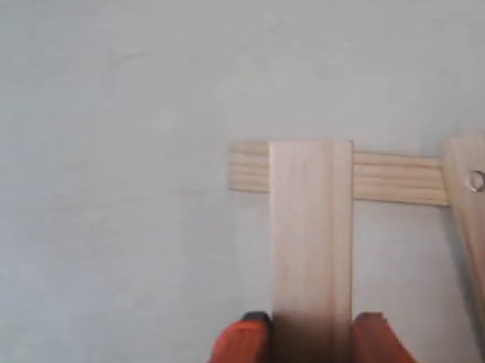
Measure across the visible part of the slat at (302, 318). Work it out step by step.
True size ≈ 1.5 cm
Edges: (273, 318), (351, 318)
Apparent size = 351 − 273 = 78 px
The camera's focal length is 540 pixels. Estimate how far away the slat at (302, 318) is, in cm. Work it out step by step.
Depth = focal length × true size ÷ apparent size = 540 × 1.5 ÷ 78 = 10.4 cm
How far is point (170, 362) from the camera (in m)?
0.19
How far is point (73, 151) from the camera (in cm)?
19.6
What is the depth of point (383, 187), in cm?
20.6
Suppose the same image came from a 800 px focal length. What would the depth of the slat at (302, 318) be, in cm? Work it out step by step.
Depth = focal length × true size ÷ apparent size = 800 × 1.5 ÷ 78 = 15.4 cm
